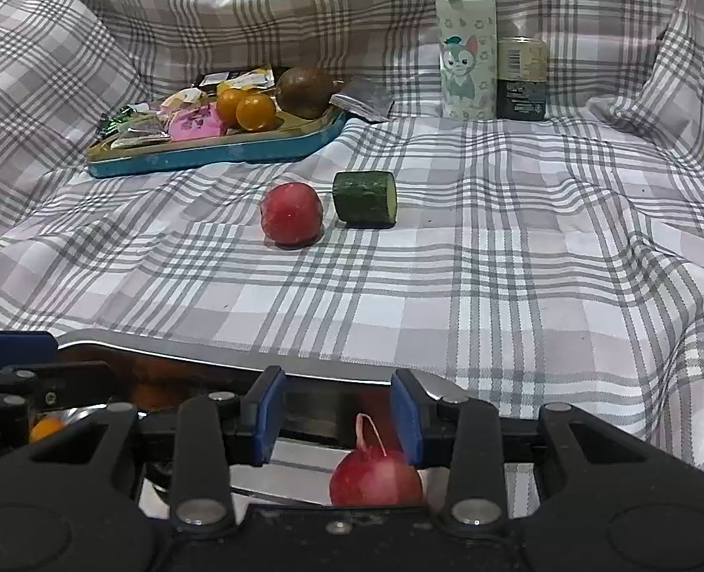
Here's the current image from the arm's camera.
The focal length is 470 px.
How far away does pixel (179, 148) sit from the point where this was shot? Answer in cm. Return JSON. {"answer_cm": 43.6}
In this picture, how far from the camera is the red radish @ (375, 479)? Answer in cm. Return JSON. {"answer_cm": 16.2}
Point to a blue tin tray, then give the depth in cm. Return JSON. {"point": [217, 151], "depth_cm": 43.0}
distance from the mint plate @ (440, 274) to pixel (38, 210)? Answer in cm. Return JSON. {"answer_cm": null}
Is the distance from the camera to pixel (123, 447) greater than the distance to the checked cloth @ (518, 291)? Return JSON. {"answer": false}
At which pixel can you see a red round fruit, and how far away, in cm? Return JSON. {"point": [292, 214], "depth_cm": 29.2}
Pixel (238, 537) and pixel (147, 355): which one is nearer to the camera? Return JSON. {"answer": "pixel (238, 537)"}
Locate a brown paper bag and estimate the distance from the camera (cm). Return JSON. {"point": null, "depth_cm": null}
